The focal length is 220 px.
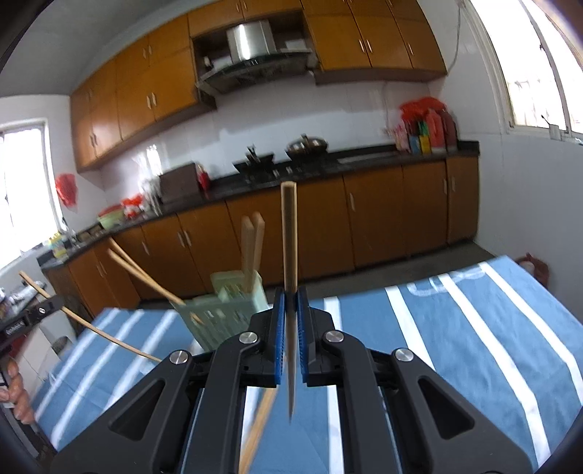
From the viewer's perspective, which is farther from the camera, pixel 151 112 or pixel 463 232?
pixel 463 232

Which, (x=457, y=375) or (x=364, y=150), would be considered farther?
(x=364, y=150)

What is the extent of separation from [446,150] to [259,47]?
1.660 metres

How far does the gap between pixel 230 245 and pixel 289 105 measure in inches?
49.42

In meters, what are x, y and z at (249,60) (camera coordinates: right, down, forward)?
(-0.281, -1.193, 1.163)

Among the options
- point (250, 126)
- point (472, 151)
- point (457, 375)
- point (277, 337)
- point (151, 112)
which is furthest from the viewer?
point (250, 126)

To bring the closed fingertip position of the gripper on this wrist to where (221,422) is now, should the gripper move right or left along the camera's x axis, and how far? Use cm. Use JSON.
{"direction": "left", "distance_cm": 1.9}

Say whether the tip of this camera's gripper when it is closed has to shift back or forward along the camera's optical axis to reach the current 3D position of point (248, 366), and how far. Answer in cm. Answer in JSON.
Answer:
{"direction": "back", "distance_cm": 6.2}

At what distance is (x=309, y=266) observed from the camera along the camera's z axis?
1.580 metres

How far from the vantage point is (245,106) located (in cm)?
169.0

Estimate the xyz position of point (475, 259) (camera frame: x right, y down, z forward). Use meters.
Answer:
(1.438, 0.176, 1.312)

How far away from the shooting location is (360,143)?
1.780m

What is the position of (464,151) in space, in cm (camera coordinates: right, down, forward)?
(131.5, -64.7, 124.6)

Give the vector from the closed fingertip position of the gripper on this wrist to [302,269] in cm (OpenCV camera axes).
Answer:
(7.7, 19.5, 146.0)

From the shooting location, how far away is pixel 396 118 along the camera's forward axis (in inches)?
65.97

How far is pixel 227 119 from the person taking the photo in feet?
5.668

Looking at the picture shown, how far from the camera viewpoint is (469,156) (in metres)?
1.231

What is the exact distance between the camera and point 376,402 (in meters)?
0.046

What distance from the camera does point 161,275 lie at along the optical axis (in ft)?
5.329

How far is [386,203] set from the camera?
139.6 cm

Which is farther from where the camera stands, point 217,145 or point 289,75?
point 217,145

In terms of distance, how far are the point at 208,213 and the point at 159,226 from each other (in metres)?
0.437

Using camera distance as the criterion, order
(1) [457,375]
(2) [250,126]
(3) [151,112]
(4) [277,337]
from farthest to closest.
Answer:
(2) [250,126] → (3) [151,112] → (1) [457,375] → (4) [277,337]

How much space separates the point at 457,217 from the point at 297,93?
65.39 inches

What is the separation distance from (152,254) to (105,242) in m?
0.476

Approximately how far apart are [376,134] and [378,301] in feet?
5.844

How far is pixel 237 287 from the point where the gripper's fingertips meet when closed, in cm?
22.8
